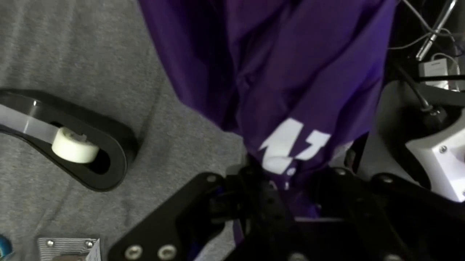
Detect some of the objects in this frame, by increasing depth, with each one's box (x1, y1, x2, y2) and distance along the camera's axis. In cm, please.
- white plastic device: [52, 127, 99, 163], 26.7 cm
- black tape dispenser: [0, 90, 138, 191], 28.3 cm
- silver metal rod: [416, 0, 457, 61], 31.1 cm
- white power adapter: [419, 58, 449, 90], 31.9 cm
- silver metal plate: [37, 237, 97, 261], 34.5 cm

